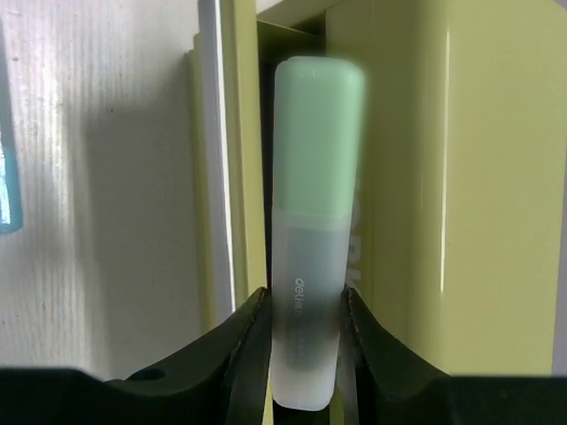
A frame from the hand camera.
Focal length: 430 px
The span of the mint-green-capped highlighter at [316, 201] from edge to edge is 2 cm.
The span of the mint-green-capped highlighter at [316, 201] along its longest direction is 11 cm.
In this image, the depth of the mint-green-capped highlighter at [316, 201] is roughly 12 cm.
